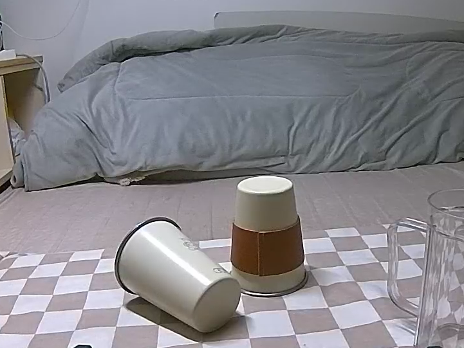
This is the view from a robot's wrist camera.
- Going by the picture, should the white cup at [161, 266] be shifted left or right to make it more off-centre?
a. right
b. left
- b
- From the viewpoint of someone looking back toward the camera, is the white cup on their right or left?
a. left
b. right
- b
